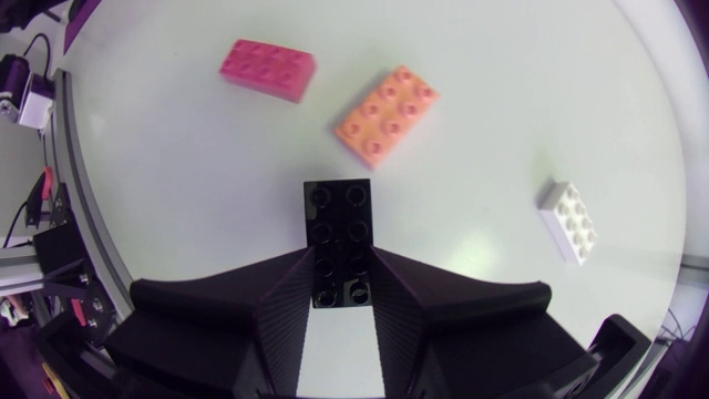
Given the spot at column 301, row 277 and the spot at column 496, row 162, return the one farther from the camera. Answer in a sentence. Of the spot at column 301, row 277 and the spot at column 496, row 162, the one farther from the camera is the spot at column 496, row 162.
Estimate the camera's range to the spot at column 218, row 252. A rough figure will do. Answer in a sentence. The distance between the camera and the spot at column 218, row 252 comes out to 163 millimeters.
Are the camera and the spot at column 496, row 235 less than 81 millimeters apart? No.
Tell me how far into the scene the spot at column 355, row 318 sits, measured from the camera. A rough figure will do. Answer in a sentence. Seen from the camera, the spot at column 355, row 318 lies at a depth of 155 millimeters.
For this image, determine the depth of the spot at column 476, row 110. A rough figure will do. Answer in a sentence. Measured from the camera, the spot at column 476, row 110 is 159 millimeters away.
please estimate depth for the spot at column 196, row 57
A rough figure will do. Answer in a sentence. The spot at column 196, row 57 appears at a camera distance of 174 millimeters.
